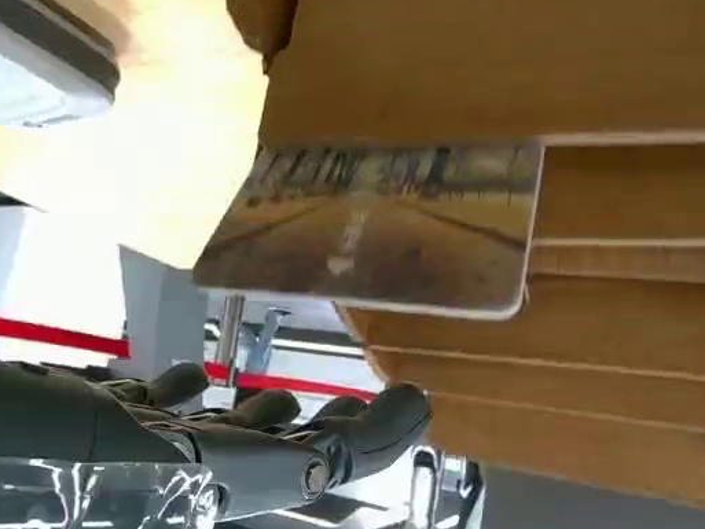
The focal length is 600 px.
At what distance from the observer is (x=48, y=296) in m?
3.323

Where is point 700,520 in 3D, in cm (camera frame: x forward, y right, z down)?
(28.6, 15.5, 11.5)

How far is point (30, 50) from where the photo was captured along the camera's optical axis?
207 mm

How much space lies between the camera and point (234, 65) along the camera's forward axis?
25.6 centimetres

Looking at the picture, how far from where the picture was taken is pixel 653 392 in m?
0.177

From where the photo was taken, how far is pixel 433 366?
20.0 cm

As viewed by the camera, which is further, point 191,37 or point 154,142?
point 154,142

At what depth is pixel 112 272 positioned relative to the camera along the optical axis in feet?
12.261

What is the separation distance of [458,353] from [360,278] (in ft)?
0.295

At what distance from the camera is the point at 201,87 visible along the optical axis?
0.276 m

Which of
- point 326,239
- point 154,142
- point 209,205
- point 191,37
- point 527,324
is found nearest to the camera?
point 326,239

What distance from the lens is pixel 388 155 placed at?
115mm

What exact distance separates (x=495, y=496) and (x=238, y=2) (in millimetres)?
273

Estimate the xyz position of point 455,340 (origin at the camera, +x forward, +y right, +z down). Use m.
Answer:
(0.179, 0.029, 0.022)

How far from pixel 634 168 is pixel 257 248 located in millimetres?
78

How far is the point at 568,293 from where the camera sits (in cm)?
17.1

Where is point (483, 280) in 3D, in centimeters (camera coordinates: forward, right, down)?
(9.1, 1.9, 0.2)

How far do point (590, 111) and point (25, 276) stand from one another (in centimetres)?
362.8

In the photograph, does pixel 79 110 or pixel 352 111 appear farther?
pixel 79 110

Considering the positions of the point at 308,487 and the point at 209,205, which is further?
the point at 209,205

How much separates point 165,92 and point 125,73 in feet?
0.075

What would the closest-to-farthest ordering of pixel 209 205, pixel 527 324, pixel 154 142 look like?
pixel 527 324 → pixel 154 142 → pixel 209 205

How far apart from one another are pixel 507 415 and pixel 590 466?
2.9cm
